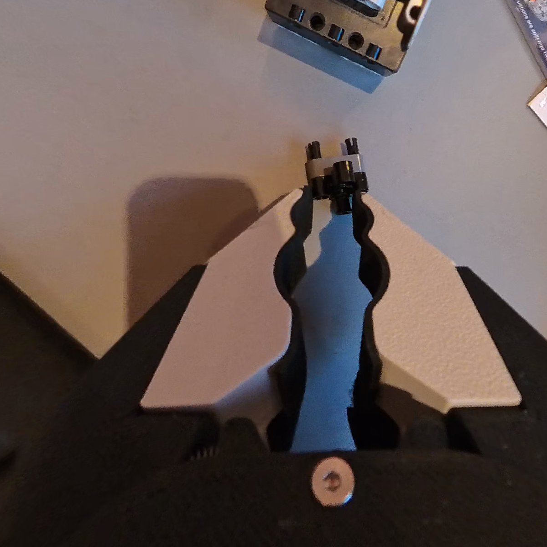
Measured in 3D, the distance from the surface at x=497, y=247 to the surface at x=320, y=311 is 0.090 m.
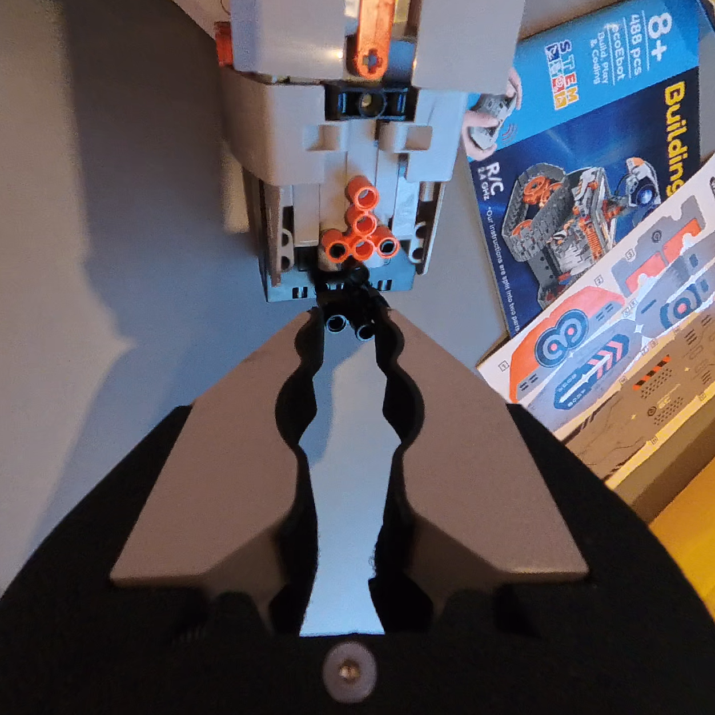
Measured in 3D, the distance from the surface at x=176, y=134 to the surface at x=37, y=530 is 0.171 m.
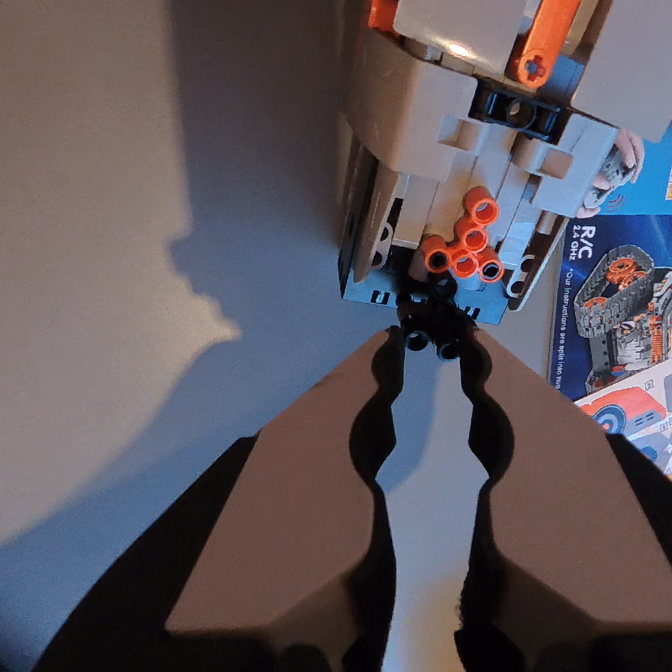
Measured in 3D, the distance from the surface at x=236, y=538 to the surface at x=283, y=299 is 0.125 m.
